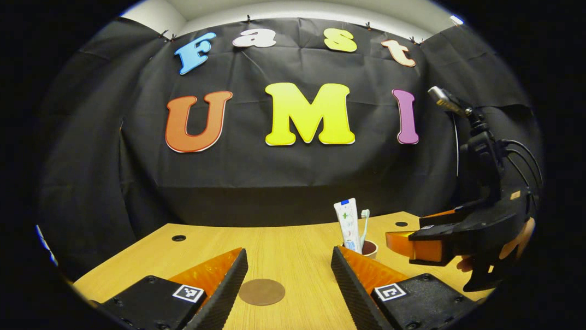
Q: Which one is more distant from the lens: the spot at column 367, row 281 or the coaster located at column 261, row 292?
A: The coaster located at column 261, row 292.
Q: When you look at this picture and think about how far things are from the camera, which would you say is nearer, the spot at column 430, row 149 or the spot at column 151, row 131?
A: The spot at column 151, row 131.
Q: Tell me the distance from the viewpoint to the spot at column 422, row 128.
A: ~67.7 centimetres.
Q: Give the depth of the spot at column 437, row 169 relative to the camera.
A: ~66.2 centimetres.
